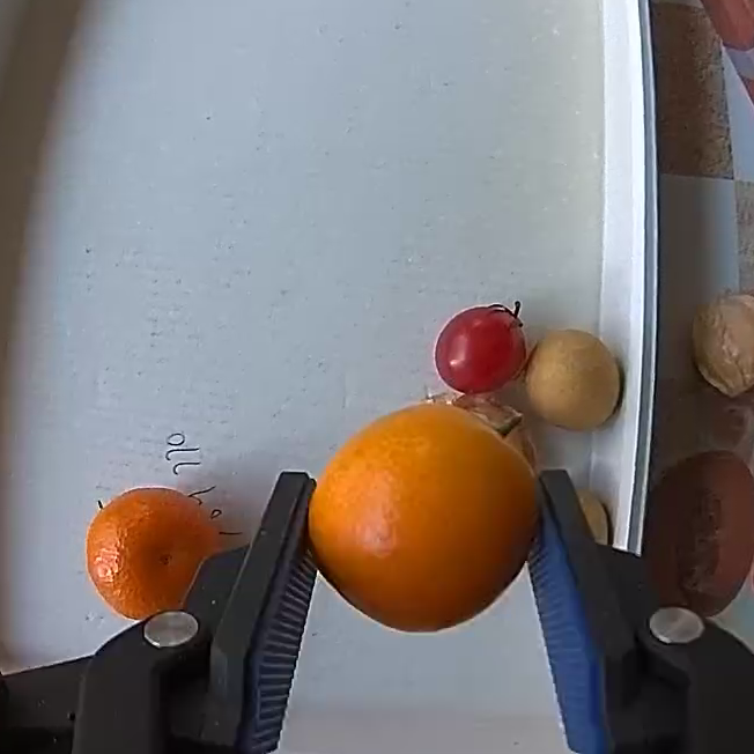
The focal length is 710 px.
Which side of the image has the yellowish fruit located at (575,381) in it, right or left?
right
If you counted objects on each side of the photo's vertical midline, which side's count, left or right, would include the yellowish fruit located at (575,381)?
right
